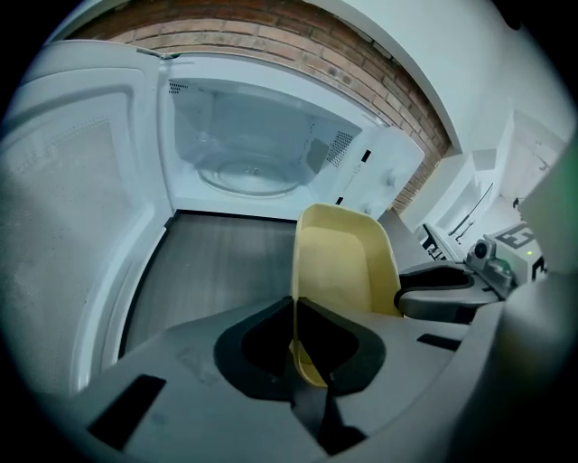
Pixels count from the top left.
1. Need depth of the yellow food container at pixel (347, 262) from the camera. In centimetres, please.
15.5 cm
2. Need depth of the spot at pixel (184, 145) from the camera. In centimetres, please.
21.4 cm
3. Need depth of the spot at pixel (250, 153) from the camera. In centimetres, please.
39.0 cm
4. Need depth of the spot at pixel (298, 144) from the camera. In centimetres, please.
39.1 cm
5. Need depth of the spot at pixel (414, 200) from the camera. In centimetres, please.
94.5 cm
